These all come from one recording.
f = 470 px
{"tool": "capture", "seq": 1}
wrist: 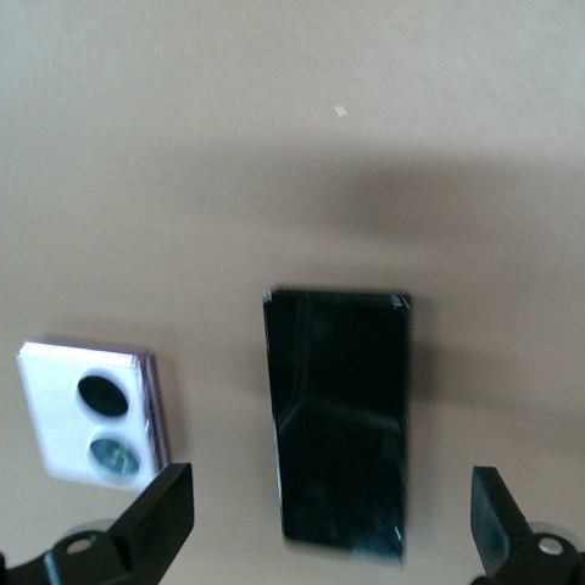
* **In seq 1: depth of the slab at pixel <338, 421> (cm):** 23.0
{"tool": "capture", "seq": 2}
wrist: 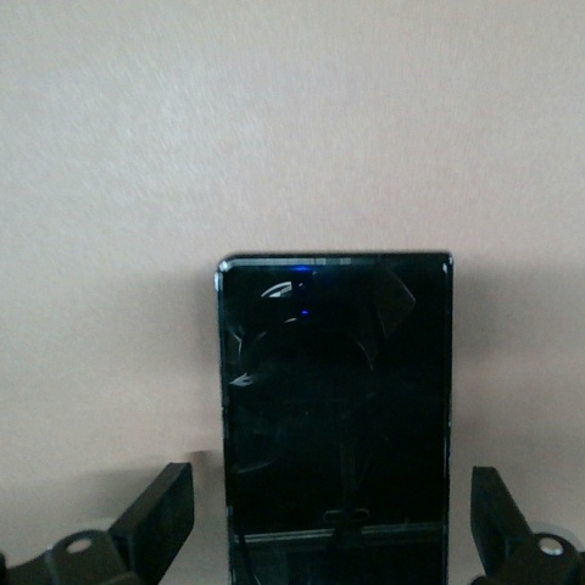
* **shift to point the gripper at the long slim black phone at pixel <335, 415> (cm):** 0.2 to the right, 3.0 up
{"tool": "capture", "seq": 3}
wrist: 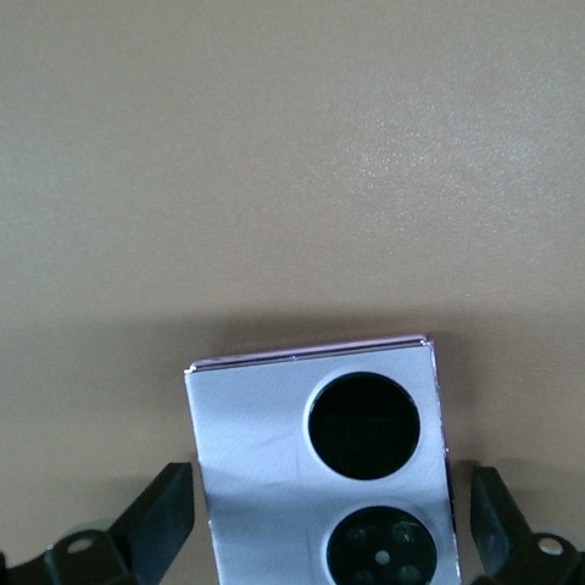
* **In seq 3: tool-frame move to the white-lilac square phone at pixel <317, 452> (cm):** 0.2 to the left, 2.3 up, 3.3 back
